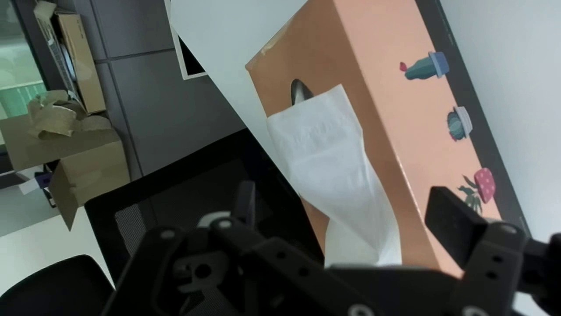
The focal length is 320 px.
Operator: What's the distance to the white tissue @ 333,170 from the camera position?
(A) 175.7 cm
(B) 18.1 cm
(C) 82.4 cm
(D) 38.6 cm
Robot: B
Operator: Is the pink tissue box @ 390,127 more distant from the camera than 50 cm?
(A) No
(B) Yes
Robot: A
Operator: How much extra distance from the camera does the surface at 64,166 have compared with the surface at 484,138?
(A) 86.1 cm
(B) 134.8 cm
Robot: A
